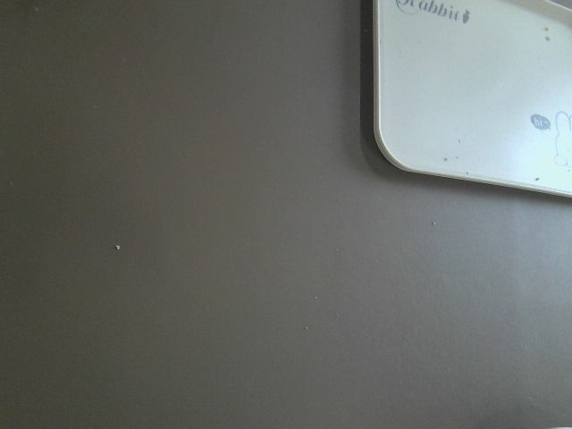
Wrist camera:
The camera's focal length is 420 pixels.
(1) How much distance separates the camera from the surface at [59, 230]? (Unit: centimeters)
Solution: Roughly 25.4cm
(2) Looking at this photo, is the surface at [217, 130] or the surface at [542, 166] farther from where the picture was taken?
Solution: The surface at [542, 166]
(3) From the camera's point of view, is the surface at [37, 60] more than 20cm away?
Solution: Yes
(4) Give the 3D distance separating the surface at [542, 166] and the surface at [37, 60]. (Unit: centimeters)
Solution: Roughly 44.0cm
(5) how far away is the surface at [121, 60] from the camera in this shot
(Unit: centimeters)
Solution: Roughly 28.5cm
